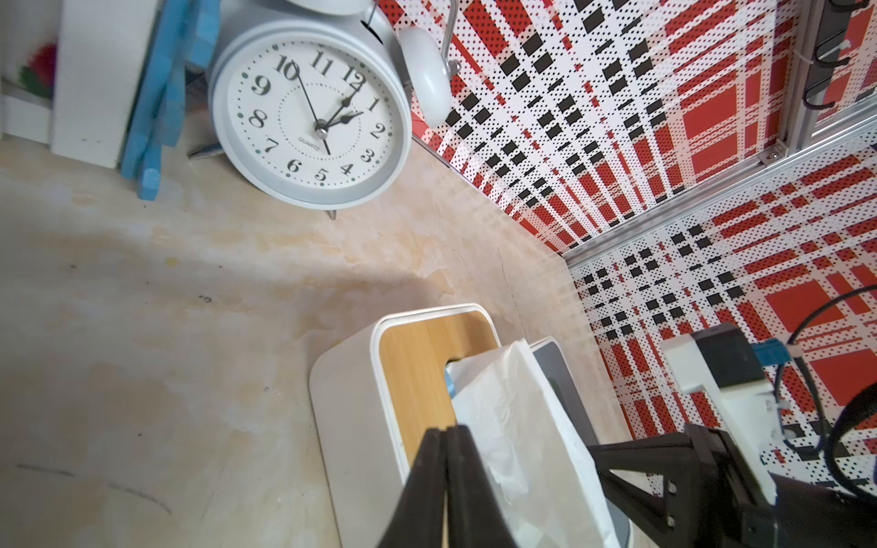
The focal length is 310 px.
<question>Looking at this frame, should the TCP go left to align with the white alarm clock? Write 1 for yes and 0 for no.</question>
<answer>1</answer>
<question>In the wrist image, what vertical offset does the white alarm clock have from the end effector's pointing axis? Tell me briefly.</question>
<answer>3.6 inches up.</answer>
<question>What forward distance along the gripper's pointing direction separates the fingertips from the white alarm clock? Tell me briefly.</question>
<answer>Roughly 4.8 inches.</answer>
